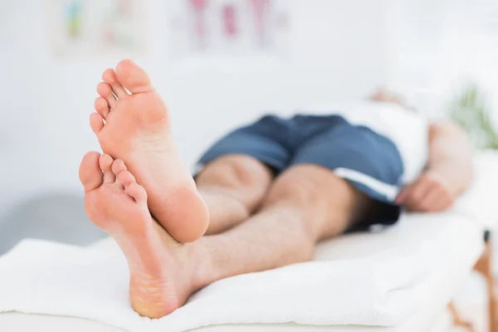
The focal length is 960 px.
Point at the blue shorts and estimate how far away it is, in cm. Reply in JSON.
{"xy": [324, 152], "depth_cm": 215.9}
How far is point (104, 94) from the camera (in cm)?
159.7
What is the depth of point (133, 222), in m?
1.53
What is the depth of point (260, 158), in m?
2.27
